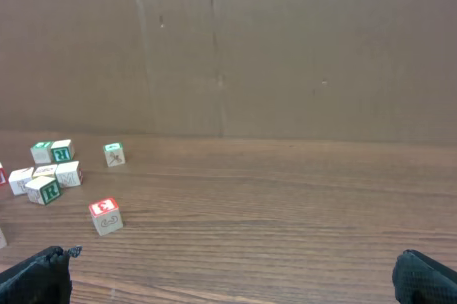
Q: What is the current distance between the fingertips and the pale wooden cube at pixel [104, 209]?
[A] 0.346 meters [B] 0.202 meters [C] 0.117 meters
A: A
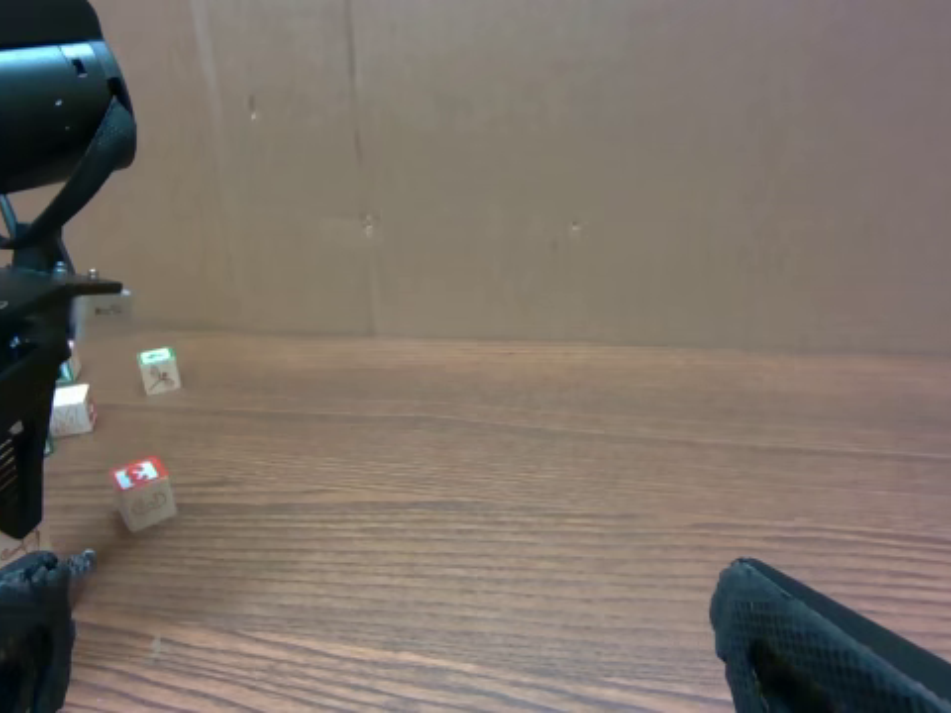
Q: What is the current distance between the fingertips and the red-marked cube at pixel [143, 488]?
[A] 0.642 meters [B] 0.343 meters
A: B
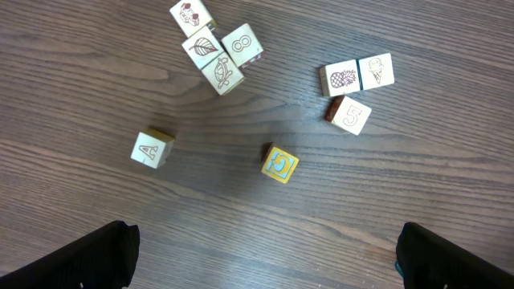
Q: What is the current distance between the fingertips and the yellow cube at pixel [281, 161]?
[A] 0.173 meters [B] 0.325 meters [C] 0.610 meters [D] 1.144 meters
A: A
